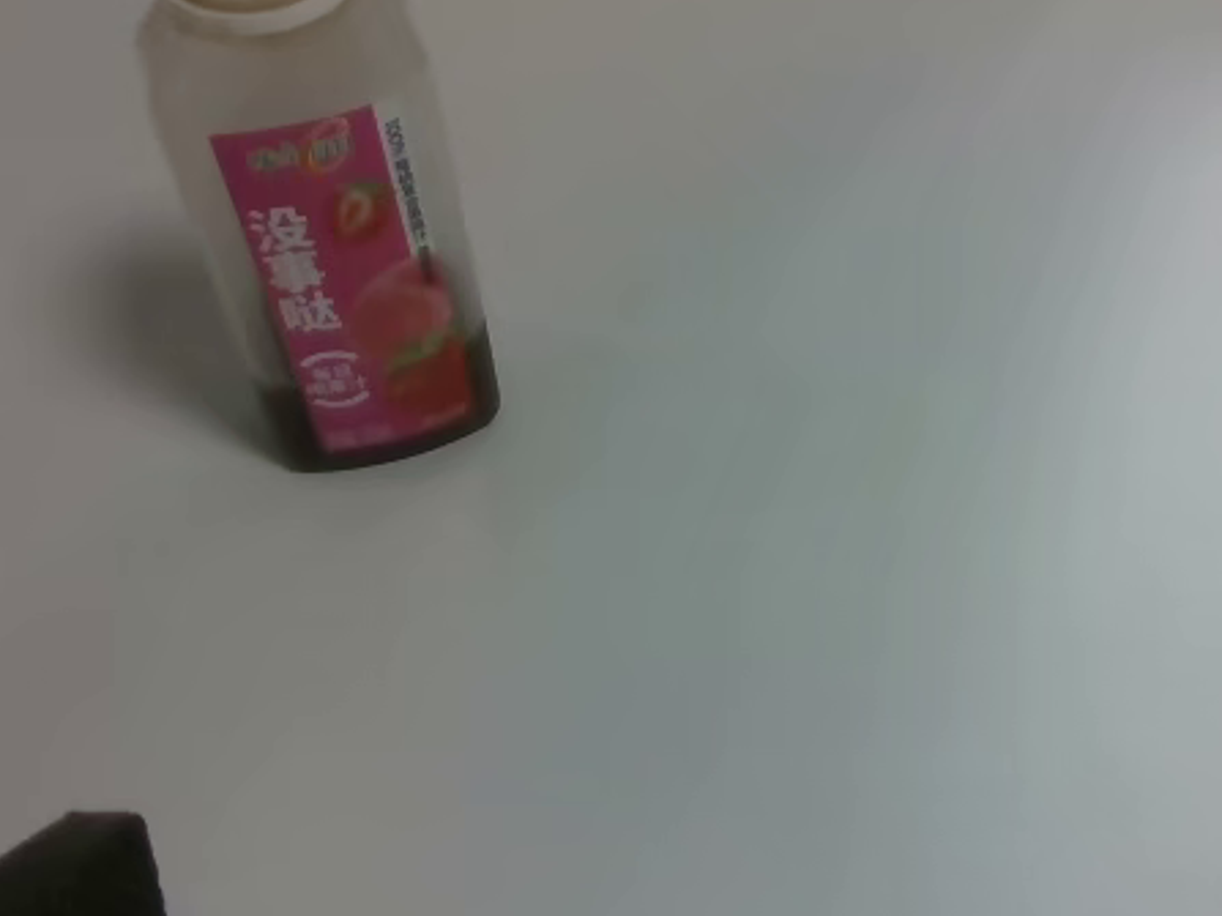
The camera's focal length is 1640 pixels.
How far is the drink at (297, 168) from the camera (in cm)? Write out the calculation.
Physical size ≈ 6.0 cm
Edge pixels: (187, 205), (444, 120)
Size in pixels = √((444 - 187)² + (205 - 120)²) = 271 px
Distance from the camera = focal length · physical size / size in pixels = 1640 · 6.0 / 271 = 36.3 cm
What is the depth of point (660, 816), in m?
0.370
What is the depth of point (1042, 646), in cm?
40.2
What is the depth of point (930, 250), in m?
0.493
